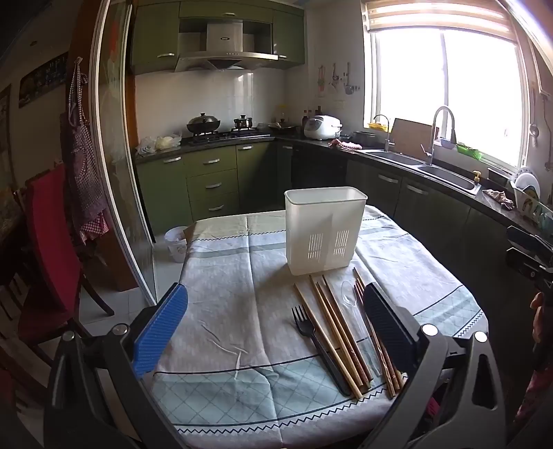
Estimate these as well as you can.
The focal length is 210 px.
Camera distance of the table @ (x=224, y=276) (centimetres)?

41.9 centimetres, roughly.

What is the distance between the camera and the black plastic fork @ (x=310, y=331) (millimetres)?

298 millimetres or so.

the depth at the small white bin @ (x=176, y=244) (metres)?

I'd estimate 1.470 metres.

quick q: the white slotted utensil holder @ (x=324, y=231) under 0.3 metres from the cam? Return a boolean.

False

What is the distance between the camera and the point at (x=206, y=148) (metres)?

Looks like 1.642 metres.

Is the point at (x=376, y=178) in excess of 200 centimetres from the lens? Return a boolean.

False

